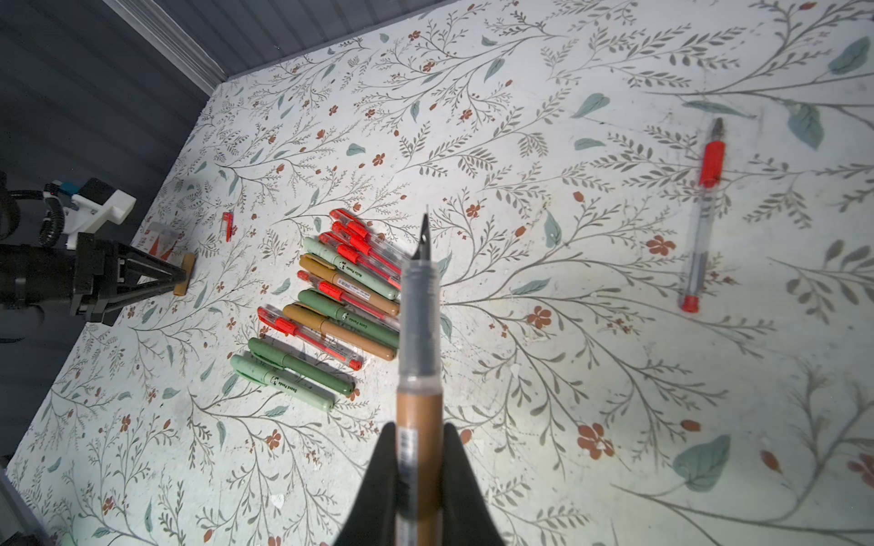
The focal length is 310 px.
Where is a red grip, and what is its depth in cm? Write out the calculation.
Position in the image: (714, 152)
Opposite edges: (709, 187), (716, 141)
Apparent size = √((716 - 709)² + (187 - 141)²) = 47 px
Physical size ≈ 3.1 cm
Distance = focal length × physical size / apparent size = 310 × 3.1 / 47 = 20.4 cm
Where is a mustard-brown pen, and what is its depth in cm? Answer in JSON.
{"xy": [296, 311], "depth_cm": 30.4}
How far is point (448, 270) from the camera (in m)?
0.265
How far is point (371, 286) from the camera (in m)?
0.283
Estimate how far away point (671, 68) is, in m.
0.248
